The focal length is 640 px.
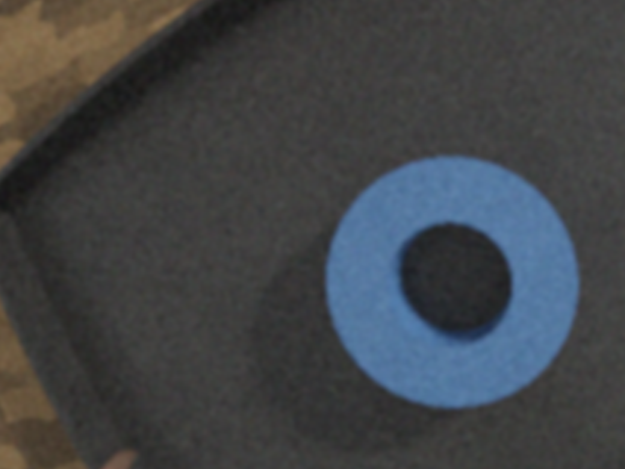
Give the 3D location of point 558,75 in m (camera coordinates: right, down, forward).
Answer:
(0.065, -0.046, 0.162)

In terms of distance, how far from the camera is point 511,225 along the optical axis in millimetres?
150

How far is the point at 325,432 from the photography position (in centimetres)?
18.9

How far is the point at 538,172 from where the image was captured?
0.165 metres

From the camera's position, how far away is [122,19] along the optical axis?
0.679ft

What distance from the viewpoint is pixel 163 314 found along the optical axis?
0.669 ft

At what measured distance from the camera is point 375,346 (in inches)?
6.39

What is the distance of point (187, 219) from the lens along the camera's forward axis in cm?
19.9

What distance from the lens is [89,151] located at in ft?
0.688
